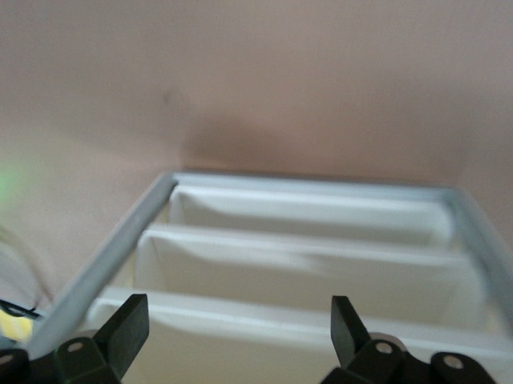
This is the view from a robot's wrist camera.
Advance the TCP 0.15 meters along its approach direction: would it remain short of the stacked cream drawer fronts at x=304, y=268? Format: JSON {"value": false}
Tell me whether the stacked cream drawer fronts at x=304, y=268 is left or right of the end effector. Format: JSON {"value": "right"}
